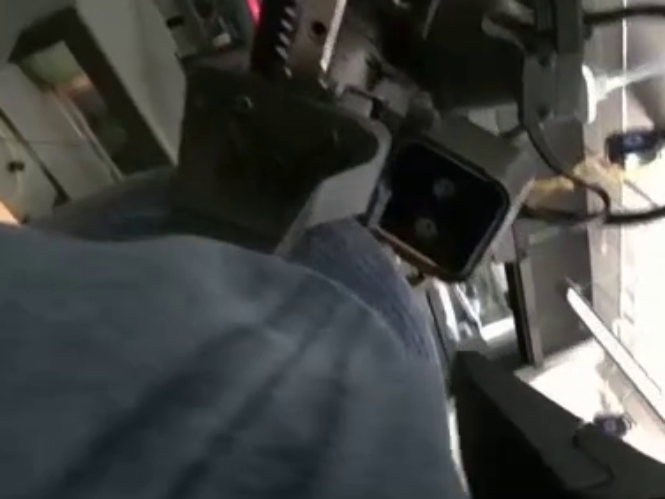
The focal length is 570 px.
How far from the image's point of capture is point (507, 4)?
22.6cm

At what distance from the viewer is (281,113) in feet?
0.541

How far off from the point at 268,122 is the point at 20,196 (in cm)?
264.1

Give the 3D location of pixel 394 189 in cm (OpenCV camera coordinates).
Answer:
(2.4, -2.3, 21.8)

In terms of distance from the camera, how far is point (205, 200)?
0.162 metres

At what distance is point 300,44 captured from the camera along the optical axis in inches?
6.51

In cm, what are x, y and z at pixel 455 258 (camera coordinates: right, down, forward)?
(4.8, 0.3, 21.8)

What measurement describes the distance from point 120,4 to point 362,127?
39.80 inches

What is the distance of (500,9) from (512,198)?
0.267 ft

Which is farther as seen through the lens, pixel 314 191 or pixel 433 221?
pixel 433 221

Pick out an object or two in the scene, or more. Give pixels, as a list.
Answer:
- hat [103,417]

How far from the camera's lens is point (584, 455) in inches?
2.44

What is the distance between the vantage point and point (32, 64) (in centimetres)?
290.3

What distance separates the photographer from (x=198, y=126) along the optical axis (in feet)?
0.540

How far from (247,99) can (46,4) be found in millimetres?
372

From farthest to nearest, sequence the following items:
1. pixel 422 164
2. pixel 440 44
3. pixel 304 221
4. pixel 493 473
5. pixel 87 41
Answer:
1. pixel 87 41
2. pixel 440 44
3. pixel 422 164
4. pixel 304 221
5. pixel 493 473

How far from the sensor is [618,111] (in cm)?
343.7

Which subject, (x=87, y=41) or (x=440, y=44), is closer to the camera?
(x=440, y=44)
